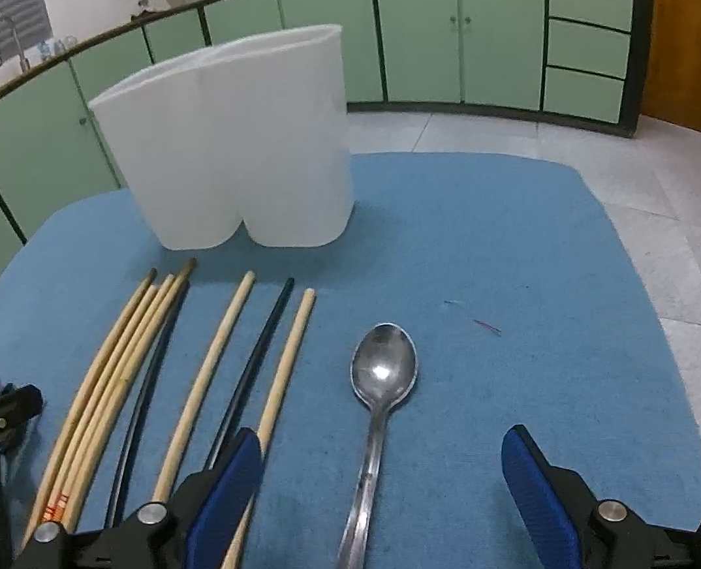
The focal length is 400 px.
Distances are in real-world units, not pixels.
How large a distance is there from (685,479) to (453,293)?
0.144 metres

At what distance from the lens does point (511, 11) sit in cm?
131.6

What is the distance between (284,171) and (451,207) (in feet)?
0.371

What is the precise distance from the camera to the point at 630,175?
1.234 metres

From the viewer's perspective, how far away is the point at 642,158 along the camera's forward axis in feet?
4.398

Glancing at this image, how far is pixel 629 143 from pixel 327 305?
1911 millimetres

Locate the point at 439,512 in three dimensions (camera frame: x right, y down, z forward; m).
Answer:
(0.030, 0.080, 0.122)

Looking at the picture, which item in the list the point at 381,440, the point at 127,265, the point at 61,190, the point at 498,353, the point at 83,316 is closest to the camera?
the point at 381,440

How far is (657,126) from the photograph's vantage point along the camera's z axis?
1.629 metres

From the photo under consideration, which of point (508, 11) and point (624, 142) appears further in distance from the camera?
point (624, 142)

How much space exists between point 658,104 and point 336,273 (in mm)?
2566

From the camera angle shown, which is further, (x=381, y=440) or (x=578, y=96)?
(x=578, y=96)

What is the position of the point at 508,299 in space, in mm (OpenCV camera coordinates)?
(79, 6, 191)

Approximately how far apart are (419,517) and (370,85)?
6.563 feet

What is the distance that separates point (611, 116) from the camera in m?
1.445

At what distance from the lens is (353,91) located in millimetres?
1860

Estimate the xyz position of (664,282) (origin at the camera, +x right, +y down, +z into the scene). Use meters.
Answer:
(0.831, -0.028, 0.832)

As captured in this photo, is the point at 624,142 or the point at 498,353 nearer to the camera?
the point at 498,353

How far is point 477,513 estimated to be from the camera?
11.9 cm

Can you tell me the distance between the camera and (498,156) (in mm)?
306

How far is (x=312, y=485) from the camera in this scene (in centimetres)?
13.7

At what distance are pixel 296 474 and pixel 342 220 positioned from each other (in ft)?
0.505

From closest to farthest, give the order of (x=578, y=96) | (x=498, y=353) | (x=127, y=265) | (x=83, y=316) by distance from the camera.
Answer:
(x=498, y=353) < (x=83, y=316) < (x=127, y=265) < (x=578, y=96)
